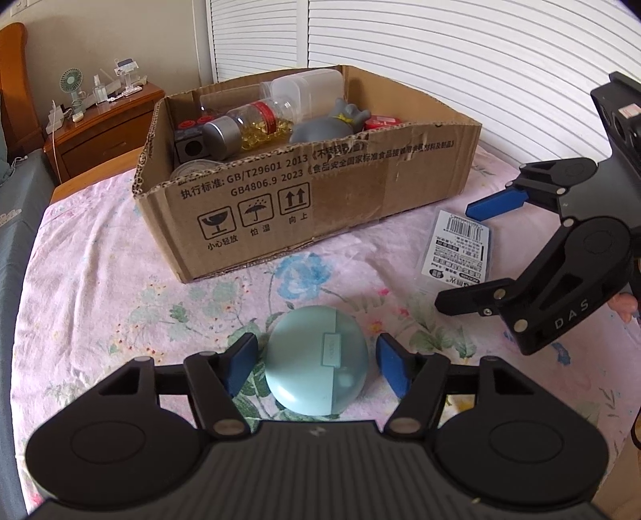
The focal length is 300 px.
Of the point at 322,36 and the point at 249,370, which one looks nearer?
the point at 249,370

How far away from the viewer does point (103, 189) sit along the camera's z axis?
0.27 m

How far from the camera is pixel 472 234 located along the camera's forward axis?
0.696 feet

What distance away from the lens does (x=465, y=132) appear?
191 millimetres

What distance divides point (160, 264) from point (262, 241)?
85 mm

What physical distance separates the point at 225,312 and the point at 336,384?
8.6 cm

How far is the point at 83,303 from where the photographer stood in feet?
0.58

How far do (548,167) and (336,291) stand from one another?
0.662 feet

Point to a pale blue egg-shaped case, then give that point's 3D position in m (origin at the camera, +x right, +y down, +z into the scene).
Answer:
(317, 360), at (0.000, 0.042, 0.131)

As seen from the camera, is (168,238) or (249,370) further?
(168,238)

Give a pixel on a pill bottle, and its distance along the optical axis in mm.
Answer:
(250, 128), 253 mm

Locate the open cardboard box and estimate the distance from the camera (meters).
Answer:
(317, 200), 0.185 meters

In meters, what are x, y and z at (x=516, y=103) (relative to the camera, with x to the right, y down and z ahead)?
(0.324, -0.268, 0.347)

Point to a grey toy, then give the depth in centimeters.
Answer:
(329,124), 22.1 centimeters

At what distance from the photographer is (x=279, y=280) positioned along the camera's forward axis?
0.19m

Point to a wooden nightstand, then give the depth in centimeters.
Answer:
[108, 124], 73.3 centimeters

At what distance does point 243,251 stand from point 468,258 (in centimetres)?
15.6

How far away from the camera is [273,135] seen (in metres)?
0.28

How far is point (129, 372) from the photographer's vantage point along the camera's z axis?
7.8 cm

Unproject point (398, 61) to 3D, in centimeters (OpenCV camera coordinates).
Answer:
(16.3, -41.4, 47.3)

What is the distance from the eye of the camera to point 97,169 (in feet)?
1.02

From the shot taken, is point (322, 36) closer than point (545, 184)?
No
